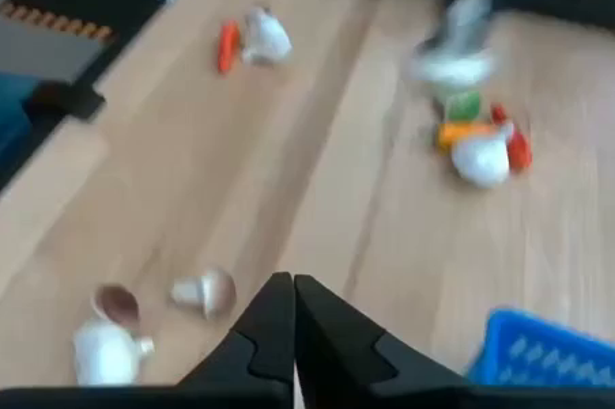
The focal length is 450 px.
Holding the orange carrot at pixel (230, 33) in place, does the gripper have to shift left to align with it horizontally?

Yes.

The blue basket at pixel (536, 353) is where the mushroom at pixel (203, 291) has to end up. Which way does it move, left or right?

Right.

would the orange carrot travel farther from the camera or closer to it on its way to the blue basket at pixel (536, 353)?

Closer.

